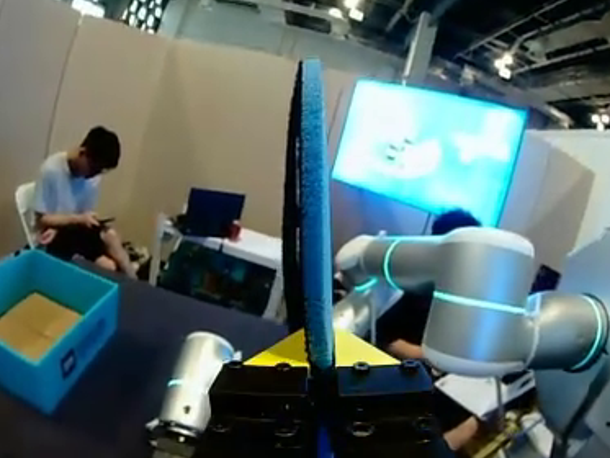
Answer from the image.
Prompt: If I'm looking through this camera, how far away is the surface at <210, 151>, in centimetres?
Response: 250.1cm.

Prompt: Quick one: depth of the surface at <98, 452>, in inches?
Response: 17.5in.

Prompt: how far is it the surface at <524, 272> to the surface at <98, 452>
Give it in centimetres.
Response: 72.8cm.

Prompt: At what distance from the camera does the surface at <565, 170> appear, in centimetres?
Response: 212.8cm.

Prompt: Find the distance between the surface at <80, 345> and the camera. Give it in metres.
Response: 0.594m.

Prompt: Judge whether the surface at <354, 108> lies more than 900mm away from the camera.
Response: Yes.

